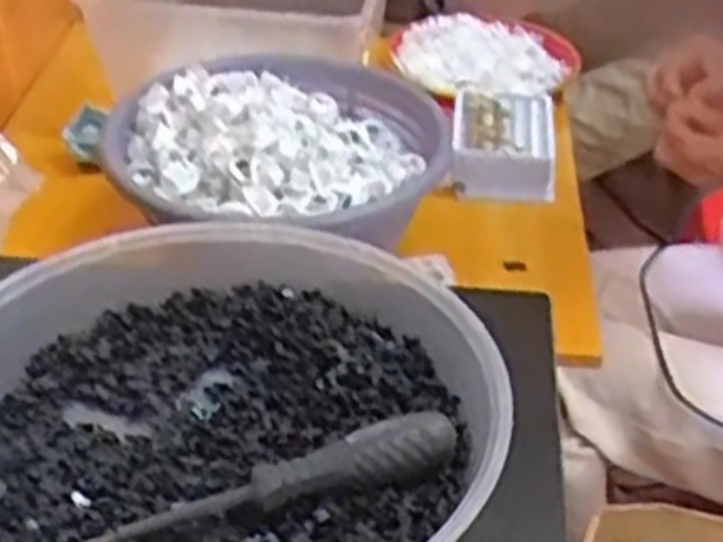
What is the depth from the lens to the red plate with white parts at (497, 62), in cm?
130.5
